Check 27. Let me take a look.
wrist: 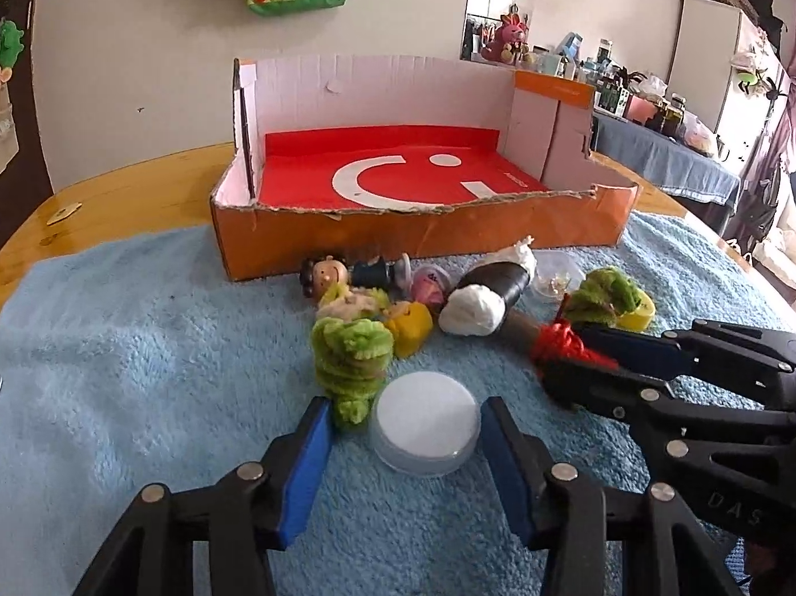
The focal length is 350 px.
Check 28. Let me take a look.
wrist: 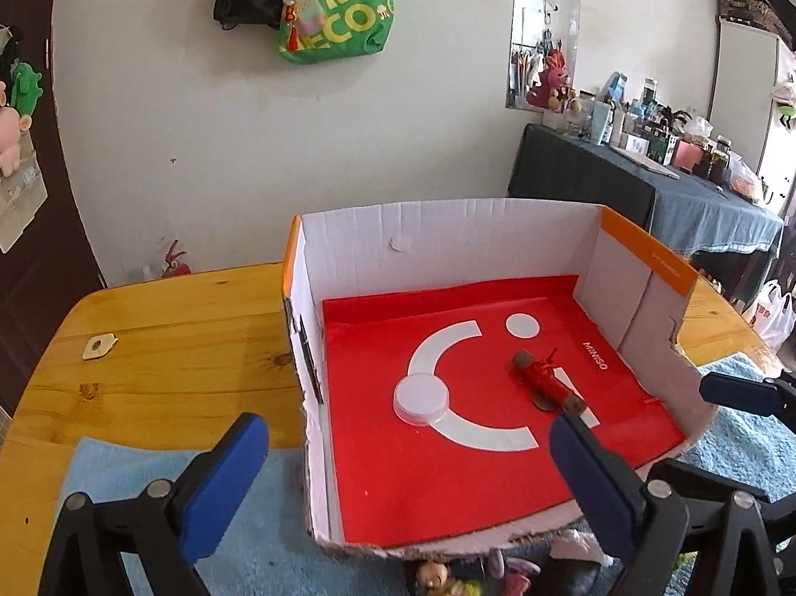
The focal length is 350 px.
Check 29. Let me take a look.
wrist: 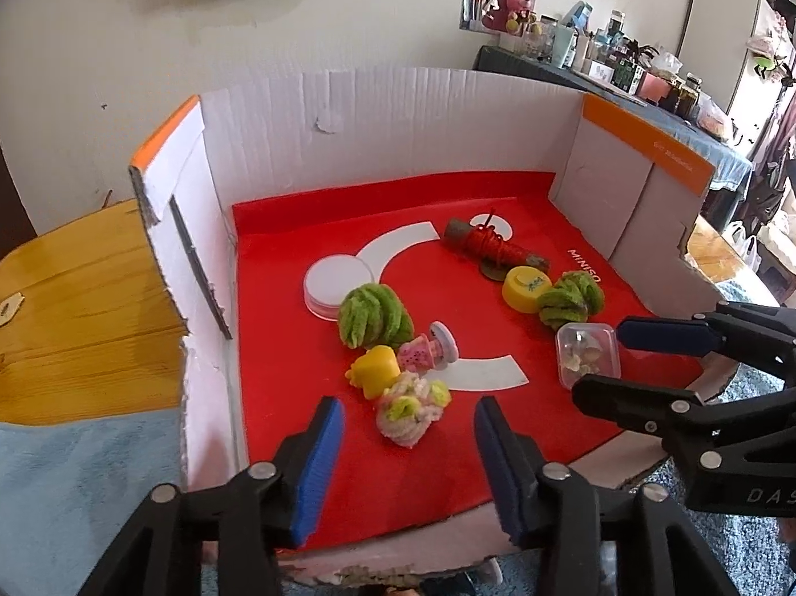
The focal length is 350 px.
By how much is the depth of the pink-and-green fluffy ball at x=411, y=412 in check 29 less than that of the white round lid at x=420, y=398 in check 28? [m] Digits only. 0.108
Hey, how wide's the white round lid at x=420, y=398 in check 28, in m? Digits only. 0.039
